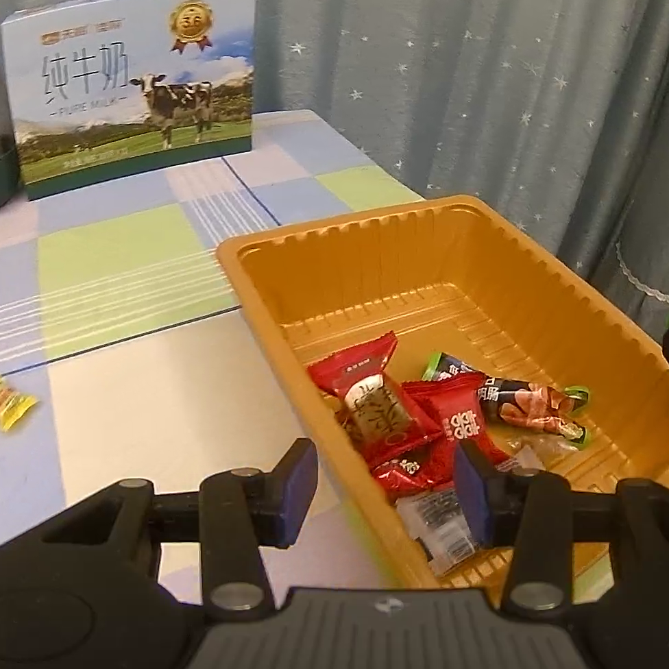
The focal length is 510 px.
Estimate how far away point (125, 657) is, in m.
0.044
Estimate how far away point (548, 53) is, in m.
0.947
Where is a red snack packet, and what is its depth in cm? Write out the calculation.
Location: (391, 425)
Edges: (348, 347), (399, 455)
Apparent span = sqrt((399 - 348)^2 + (455 - 347)^2) = 119 px
Physical span ≈ 6.3 cm
Distance = focal length * physical span / apparent span = 510 * 6.3 / 119 = 27.0 cm
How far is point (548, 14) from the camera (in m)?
0.887
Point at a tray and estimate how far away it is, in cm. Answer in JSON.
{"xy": [444, 273], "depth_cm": 41.5}
